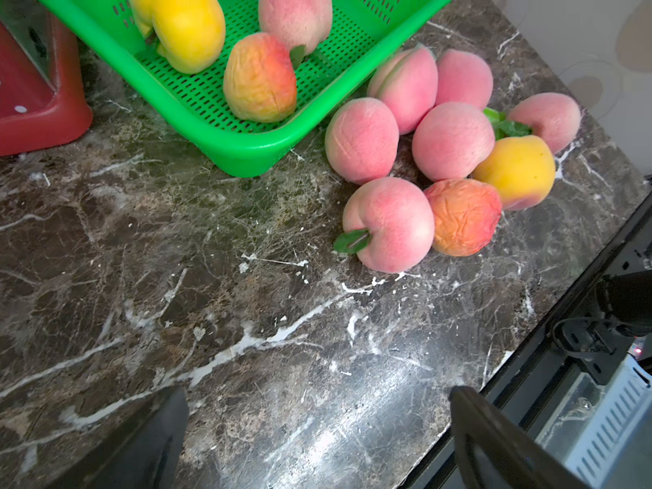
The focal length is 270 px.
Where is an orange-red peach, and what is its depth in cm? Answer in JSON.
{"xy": [260, 82], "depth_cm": 24.7}
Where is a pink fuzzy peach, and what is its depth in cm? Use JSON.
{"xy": [361, 138], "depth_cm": 25.3}
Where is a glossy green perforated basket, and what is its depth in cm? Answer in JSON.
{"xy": [244, 146], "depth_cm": 18.2}
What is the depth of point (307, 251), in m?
0.275
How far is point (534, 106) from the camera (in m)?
0.340
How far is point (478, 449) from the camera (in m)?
0.080
